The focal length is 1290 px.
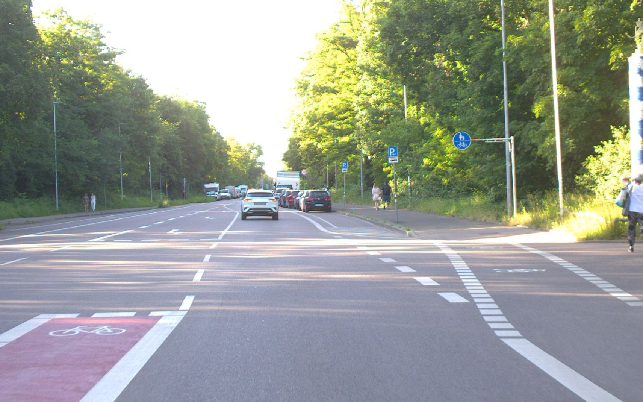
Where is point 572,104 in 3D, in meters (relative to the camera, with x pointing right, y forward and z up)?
(8.39, 43.08, 3.21)

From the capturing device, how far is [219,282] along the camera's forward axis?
1983 centimetres

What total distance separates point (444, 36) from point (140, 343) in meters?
40.6

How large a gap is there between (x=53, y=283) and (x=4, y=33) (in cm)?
3562

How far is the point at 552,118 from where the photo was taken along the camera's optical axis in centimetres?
5111

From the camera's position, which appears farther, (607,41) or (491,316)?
(607,41)

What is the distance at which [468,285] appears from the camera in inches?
748

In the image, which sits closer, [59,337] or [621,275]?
[59,337]

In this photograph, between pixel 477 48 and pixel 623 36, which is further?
pixel 477 48

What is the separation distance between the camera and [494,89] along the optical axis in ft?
163

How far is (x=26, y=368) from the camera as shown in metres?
10.6

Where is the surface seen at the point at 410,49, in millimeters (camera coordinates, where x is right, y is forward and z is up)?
(3721, 53635, 6251)

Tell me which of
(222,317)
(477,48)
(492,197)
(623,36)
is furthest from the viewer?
(492,197)

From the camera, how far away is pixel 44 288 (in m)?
19.2

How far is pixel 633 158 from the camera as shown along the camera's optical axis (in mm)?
40384

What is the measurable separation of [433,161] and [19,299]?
56.6m

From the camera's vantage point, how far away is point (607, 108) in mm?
43368

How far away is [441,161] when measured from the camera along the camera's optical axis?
72625mm

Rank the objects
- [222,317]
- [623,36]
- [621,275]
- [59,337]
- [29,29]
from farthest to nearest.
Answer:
[29,29], [623,36], [621,275], [222,317], [59,337]

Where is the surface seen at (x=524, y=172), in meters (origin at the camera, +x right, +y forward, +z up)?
(7.87, 49.99, 1.11)

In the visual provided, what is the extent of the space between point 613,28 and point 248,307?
3448cm

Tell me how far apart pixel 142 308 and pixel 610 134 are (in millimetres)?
33852

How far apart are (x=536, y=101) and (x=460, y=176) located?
15940mm
